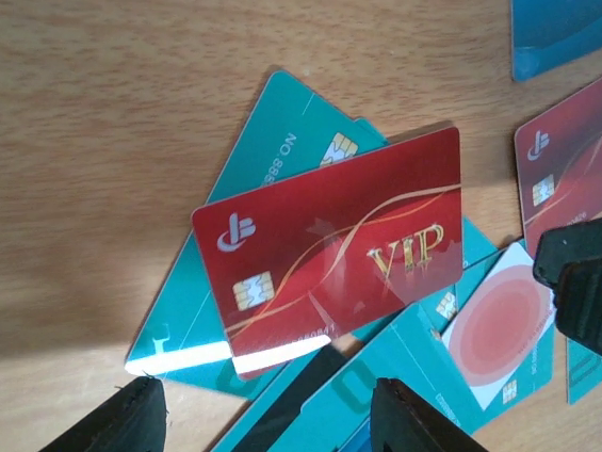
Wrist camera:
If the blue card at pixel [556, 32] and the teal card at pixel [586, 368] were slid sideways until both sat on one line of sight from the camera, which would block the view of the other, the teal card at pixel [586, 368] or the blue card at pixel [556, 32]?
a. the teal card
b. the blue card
b. the blue card

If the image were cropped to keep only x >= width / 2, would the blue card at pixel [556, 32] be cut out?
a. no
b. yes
a. no

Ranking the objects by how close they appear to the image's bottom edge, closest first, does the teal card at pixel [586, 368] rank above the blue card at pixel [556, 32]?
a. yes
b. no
a. yes

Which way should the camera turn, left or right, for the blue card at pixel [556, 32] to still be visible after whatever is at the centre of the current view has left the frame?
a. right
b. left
a. right

